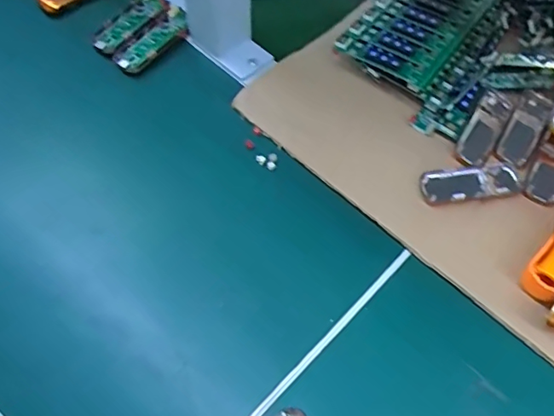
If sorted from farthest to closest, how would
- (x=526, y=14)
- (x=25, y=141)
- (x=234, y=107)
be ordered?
(x=25, y=141) > (x=526, y=14) > (x=234, y=107)

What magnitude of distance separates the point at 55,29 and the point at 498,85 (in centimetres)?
40.7

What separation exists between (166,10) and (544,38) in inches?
13.87

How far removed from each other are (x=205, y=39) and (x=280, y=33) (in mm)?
86

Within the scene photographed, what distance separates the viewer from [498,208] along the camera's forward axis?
41.1 centimetres

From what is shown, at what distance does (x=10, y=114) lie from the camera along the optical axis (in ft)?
2.204

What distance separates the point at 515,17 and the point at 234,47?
0.267 m

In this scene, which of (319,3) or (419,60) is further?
(319,3)

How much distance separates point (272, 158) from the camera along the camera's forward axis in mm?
425

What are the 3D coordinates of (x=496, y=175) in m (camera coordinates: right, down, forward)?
(0.176, -0.026, 0.418)

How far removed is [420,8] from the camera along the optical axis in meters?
0.478

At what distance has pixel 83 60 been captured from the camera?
507 mm

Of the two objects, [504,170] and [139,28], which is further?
[139,28]

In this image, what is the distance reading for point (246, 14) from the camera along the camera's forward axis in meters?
0.466

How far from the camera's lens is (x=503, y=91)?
1.499 feet

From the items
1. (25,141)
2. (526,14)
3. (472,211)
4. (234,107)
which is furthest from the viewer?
(25,141)

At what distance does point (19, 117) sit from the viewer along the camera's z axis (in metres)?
0.658

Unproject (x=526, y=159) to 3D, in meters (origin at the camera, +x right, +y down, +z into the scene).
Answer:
(0.205, -0.040, 0.428)

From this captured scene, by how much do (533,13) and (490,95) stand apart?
0.115 metres

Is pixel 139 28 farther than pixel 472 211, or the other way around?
pixel 139 28

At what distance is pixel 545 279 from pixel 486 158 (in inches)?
4.44

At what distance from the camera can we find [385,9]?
18.73 inches

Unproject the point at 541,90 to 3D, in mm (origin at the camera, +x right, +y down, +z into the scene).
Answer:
(235, -104, 463)
